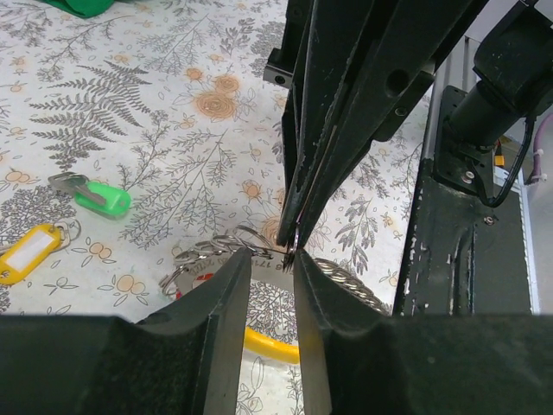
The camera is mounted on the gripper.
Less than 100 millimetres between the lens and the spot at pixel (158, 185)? no
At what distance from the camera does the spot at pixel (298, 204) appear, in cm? 14.3 centimetres, roughly.
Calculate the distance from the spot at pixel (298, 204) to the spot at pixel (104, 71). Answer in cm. Just about 32.2 centimetres.
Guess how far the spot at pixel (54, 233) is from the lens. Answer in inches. Roughly 9.5 inches.
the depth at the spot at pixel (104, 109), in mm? Roughly 325 millimetres.
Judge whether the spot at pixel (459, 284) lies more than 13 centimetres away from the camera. yes
